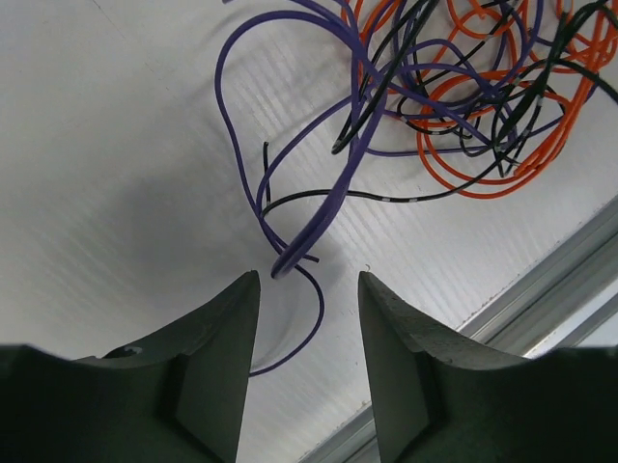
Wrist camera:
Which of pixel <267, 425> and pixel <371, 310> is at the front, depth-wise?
Pixel <371, 310>
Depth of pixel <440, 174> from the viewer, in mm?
159 mm
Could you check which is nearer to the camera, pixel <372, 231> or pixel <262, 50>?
Pixel <262, 50>
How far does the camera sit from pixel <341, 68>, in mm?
141 mm
